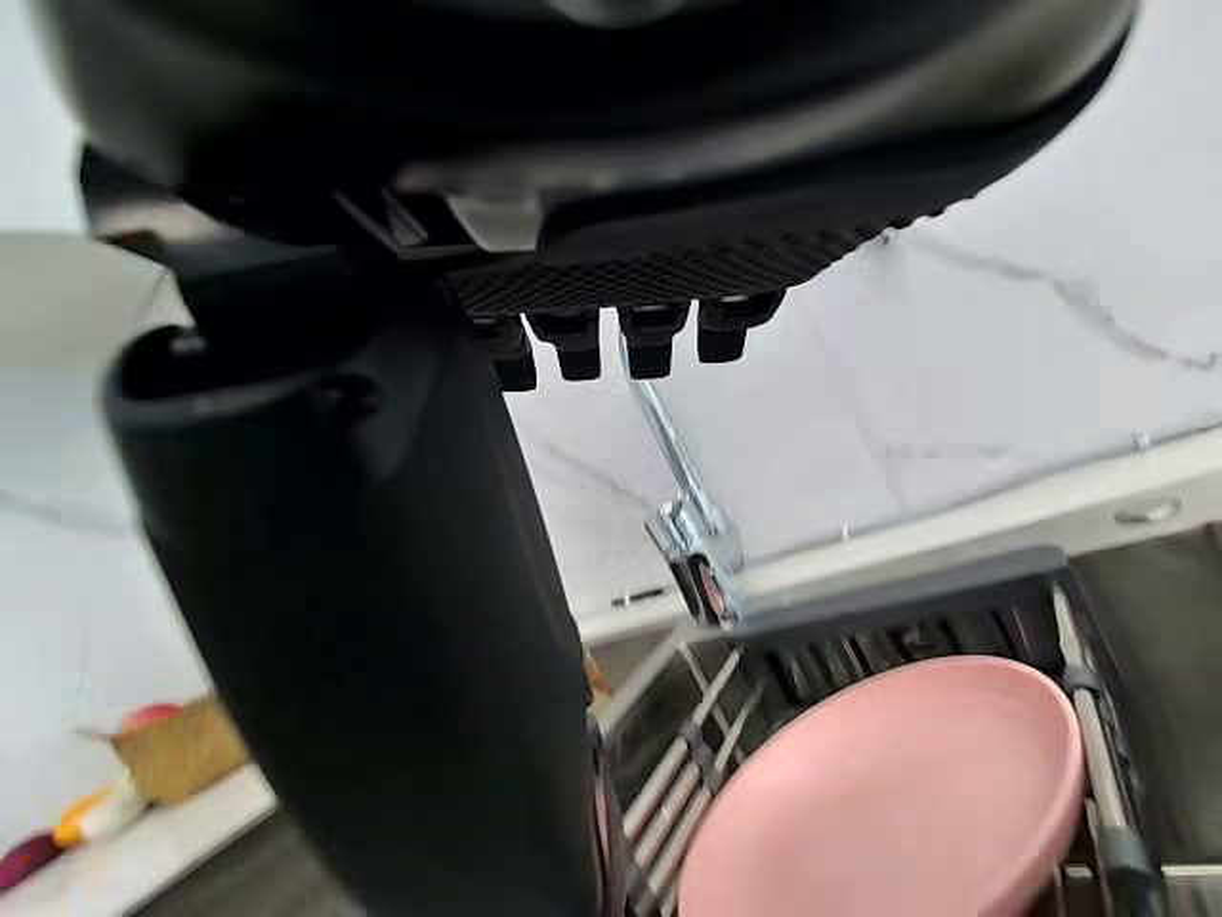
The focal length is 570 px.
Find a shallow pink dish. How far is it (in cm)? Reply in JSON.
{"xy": [923, 793], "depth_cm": 27.0}
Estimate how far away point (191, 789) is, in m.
0.762
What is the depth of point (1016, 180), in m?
0.378
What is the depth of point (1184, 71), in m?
0.325
